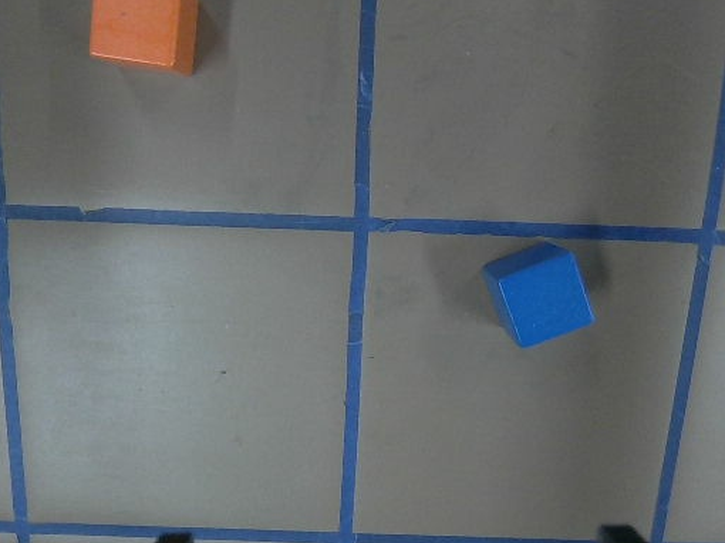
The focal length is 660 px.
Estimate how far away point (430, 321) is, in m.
0.464
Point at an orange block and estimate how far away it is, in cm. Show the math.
Position in the image: (142, 19)
Opposite edges: (91, 12), (198, 28)
Size in the image = √((198 - 91)² + (28 - 12)²) = 108 px
Real size ≈ 6.3 cm
Distance = focal length · real size / size in the image = 660 · 6.3 / 108 = 38.5 cm
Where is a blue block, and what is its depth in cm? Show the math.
Position in the image: (536, 294)
Opposite edges: (522, 249), (558, 338)
Size in the image = √((558 - 522)² + (338 - 249)²) = 96 px
Real size ≈ 6.5 cm
Distance = focal length · real size / size in the image = 660 · 6.5 / 96 = 44.7 cm
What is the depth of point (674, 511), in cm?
49.7
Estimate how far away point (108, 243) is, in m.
0.452
